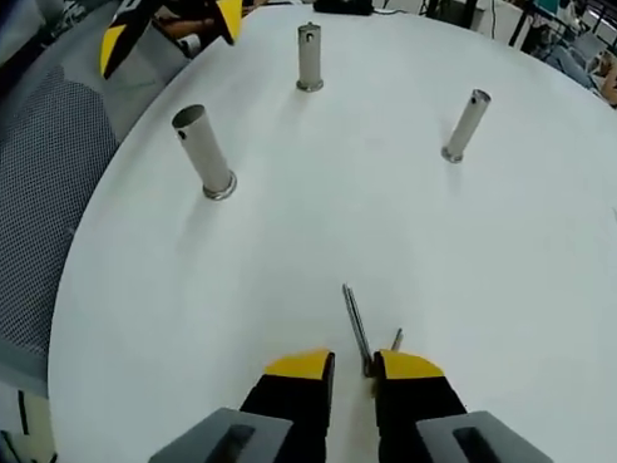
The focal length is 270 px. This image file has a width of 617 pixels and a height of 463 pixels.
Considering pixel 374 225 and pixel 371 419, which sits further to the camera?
pixel 374 225

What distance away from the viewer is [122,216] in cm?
17.4

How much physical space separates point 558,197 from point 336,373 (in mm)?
247

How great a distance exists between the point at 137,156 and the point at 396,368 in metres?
0.260

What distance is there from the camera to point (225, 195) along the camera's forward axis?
0.172 meters

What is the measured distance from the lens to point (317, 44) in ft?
0.606

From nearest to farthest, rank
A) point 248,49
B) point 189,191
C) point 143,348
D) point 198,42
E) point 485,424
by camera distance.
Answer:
point 485,424 → point 143,348 → point 189,191 → point 248,49 → point 198,42

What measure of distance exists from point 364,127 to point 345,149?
32 mm

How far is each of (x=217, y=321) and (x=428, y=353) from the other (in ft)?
0.384

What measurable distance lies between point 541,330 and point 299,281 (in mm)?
165

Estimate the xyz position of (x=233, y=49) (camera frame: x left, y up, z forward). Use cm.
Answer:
(11.2, 25.1, 29.5)

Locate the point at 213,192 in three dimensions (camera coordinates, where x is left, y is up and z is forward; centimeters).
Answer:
(6.4, 2.6, 17.0)

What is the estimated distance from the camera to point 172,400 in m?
0.115

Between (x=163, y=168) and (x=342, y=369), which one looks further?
(x=163, y=168)

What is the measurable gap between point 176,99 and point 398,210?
0.259 m

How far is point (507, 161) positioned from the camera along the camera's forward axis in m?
0.183

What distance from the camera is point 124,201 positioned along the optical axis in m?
0.181

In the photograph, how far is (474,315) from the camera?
12.8cm

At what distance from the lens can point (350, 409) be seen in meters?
0.111

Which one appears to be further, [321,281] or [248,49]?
[248,49]

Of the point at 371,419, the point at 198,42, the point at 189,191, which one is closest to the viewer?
the point at 371,419

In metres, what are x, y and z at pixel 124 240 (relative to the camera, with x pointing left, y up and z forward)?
(0.139, -0.005, 0.164)

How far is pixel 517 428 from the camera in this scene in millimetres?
88
